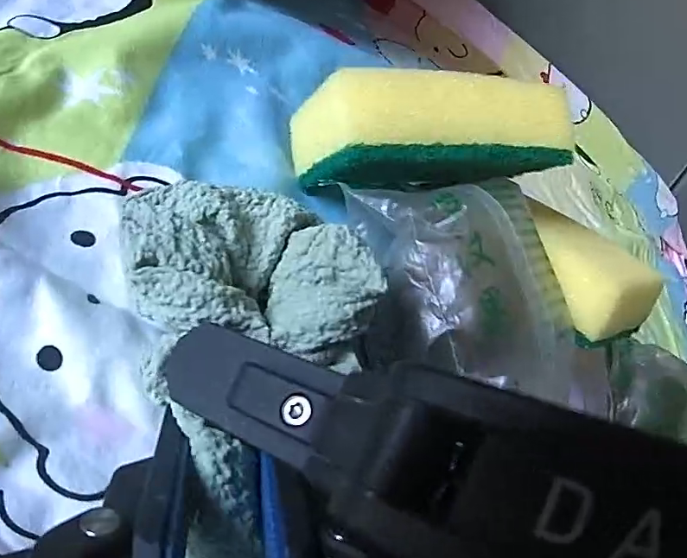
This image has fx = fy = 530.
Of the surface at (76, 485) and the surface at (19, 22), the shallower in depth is the surface at (76, 485).
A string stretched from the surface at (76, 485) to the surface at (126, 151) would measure 10 centimetres.
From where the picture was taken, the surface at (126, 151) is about 15 centimetres away.
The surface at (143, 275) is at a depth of 11 centimetres.
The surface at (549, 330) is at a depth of 15 centimetres.
